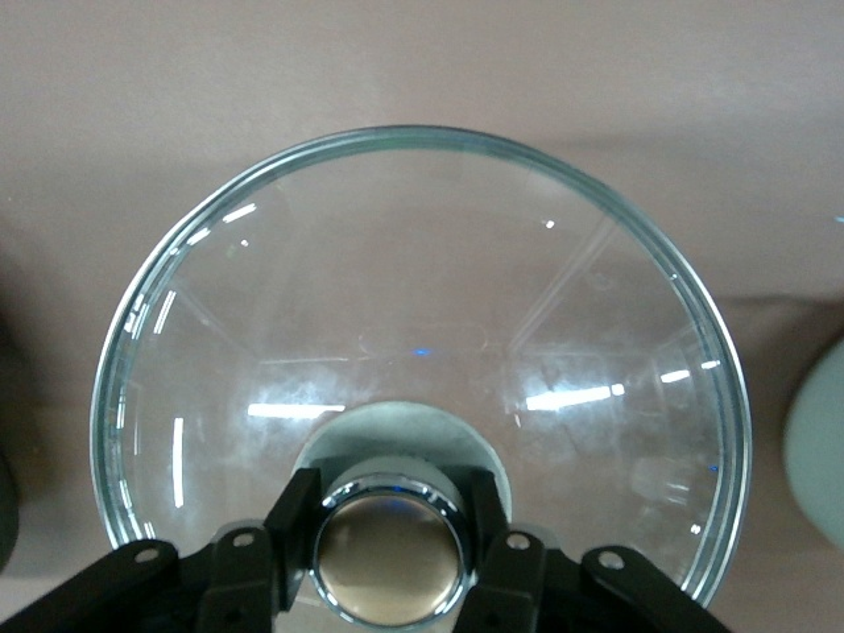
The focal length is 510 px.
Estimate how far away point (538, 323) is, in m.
0.31
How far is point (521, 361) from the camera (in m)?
0.30
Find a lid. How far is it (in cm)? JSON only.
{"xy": [209, 405], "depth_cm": 23.6}
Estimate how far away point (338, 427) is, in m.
0.16
